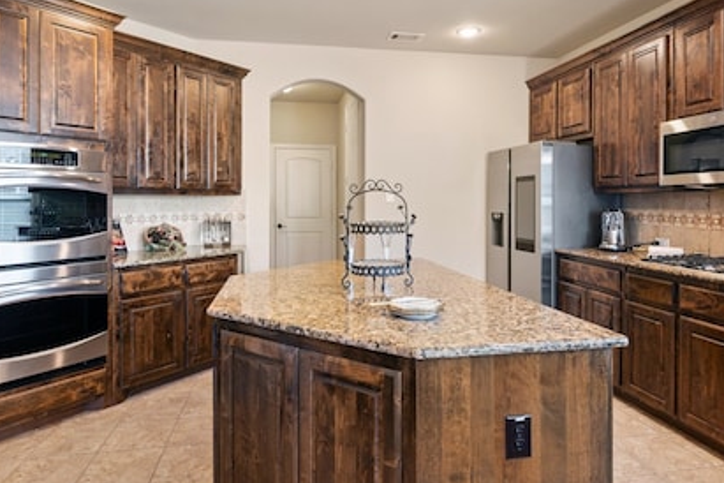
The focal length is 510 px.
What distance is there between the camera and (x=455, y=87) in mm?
4727

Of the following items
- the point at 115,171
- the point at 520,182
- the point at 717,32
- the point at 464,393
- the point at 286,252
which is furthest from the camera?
the point at 286,252

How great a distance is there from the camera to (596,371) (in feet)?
5.01

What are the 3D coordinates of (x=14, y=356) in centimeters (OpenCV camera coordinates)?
(-185, 61, 280)

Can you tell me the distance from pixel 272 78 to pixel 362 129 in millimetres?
946

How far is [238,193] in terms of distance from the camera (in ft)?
14.4

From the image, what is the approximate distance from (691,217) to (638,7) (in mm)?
1530

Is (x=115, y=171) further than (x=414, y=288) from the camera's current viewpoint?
Yes

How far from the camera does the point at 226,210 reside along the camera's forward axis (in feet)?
14.7

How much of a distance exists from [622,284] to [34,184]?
11.4 ft

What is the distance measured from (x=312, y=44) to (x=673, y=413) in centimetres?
376

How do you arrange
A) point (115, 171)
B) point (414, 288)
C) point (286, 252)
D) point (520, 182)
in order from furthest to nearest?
1. point (286, 252)
2. point (520, 182)
3. point (115, 171)
4. point (414, 288)

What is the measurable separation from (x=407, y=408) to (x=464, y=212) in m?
3.51

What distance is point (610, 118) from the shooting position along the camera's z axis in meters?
3.71

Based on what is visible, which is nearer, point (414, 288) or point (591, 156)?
point (414, 288)

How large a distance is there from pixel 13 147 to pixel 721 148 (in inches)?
150

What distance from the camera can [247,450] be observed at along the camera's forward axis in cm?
185

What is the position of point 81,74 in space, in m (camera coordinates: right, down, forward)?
(-1.65, -0.99, 2.95)

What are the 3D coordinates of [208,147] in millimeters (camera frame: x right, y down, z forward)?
(-1221, -762, 4045)

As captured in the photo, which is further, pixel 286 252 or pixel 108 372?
pixel 286 252

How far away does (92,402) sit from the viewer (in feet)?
10.8

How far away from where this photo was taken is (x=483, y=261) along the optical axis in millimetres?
4867

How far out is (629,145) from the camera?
3.54 meters
